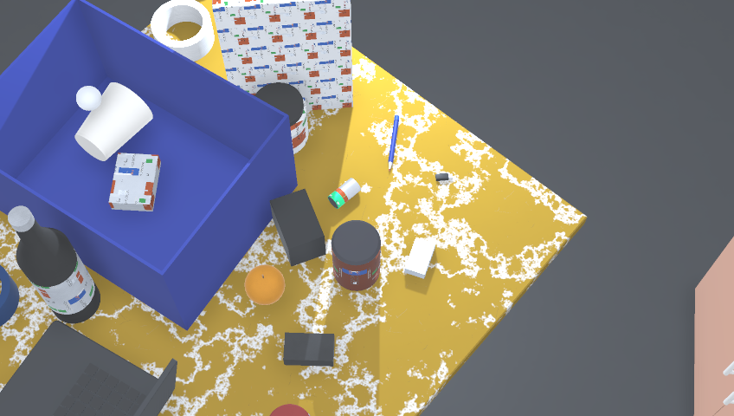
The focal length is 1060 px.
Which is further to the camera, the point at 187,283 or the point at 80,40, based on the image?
the point at 80,40

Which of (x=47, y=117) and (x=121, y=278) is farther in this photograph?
(x=47, y=117)

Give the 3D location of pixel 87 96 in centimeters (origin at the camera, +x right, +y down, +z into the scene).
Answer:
(-44.4, -17.7, 168.4)

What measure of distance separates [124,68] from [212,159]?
209mm

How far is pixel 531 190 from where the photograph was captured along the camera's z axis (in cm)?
173.6

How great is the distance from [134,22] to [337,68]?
1361 millimetres

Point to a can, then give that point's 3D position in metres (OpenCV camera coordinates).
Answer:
(356,255), at (-0.016, 0.070, 1.564)

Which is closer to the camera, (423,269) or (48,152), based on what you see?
(423,269)

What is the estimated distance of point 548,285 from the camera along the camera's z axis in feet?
8.359

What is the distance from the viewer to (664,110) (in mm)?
2766

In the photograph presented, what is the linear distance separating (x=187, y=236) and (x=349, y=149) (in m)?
0.304

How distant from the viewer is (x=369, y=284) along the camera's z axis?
5.394 ft

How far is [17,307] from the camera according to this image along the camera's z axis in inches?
64.78

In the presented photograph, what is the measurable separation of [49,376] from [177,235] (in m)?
0.292

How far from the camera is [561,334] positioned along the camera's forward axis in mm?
2493

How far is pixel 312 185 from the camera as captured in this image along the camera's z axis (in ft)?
5.710

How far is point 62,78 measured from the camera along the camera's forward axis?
1714 mm

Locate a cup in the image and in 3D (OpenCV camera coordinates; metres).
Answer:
(112,121), at (-0.408, -0.138, 1.701)

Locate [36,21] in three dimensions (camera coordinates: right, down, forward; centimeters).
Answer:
(-90.2, -51.0, 289.3)
